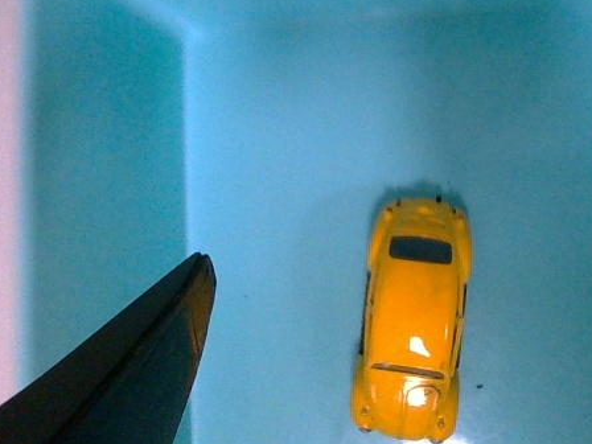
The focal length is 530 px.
Compute the lateral displacement of the turquoise bin near (546,49) from the center of the fingertips. Measure in inches. Roughly is fine.
=> right: 3
how far is the toy near (405,397) off the gripper line vertically in the hand cam
Measure in inches. Roughly is fine.
=> down: 5
